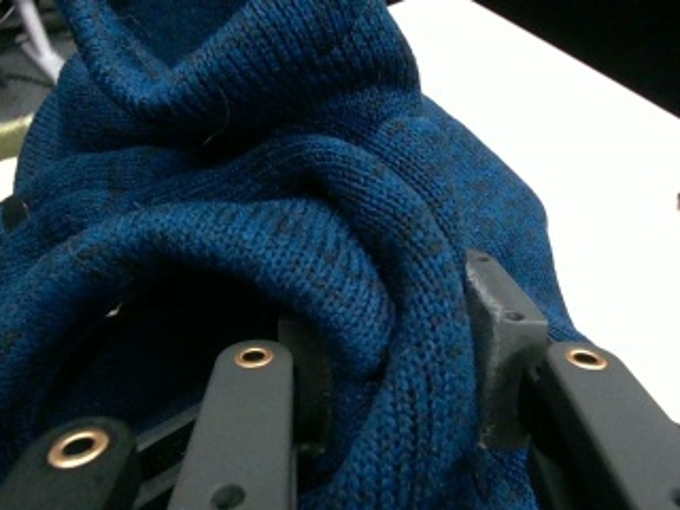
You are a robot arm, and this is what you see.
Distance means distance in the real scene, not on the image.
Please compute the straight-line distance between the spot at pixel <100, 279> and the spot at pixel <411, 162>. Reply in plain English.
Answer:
About 6 centimeters.
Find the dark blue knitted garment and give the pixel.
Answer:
<251, 213>
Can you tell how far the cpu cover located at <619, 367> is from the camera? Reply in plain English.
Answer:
I don't see any cpu cover in this image.
